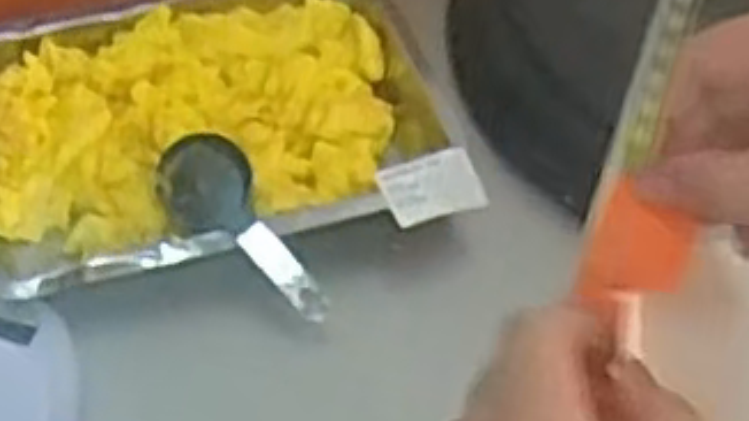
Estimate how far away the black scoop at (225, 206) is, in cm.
80.9
